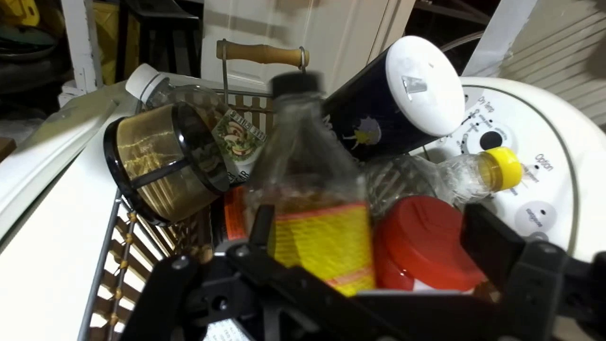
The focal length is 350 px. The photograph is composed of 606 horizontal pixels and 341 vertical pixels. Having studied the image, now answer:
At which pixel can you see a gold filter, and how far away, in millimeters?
(156,166), 219 millimeters

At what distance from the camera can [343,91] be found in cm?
31.0

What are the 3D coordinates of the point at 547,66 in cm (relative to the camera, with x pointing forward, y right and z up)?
(73.3, 50.8, 22.5)

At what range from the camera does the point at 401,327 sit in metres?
0.08

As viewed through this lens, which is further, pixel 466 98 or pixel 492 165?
pixel 466 98

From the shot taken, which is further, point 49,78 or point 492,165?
point 49,78

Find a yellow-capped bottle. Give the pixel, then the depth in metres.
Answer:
[454,174], 0.268 metres

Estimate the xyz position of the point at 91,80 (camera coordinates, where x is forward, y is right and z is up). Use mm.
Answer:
(1643, -1012, 437)

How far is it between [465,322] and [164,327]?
0.238ft

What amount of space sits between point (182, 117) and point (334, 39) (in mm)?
1569

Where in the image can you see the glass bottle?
(182,97)

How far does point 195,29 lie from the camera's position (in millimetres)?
1536

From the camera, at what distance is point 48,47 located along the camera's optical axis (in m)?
1.46

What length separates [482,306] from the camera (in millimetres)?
92

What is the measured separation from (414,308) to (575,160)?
34.9 centimetres

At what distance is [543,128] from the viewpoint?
0.38m

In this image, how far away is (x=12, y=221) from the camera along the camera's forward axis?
0.34m

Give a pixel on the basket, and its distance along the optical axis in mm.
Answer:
(119, 280), 183 mm

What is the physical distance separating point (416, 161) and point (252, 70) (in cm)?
160.8

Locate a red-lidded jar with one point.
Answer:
(431, 241)

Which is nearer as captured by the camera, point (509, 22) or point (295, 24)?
point (509, 22)

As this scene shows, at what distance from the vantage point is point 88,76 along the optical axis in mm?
1631
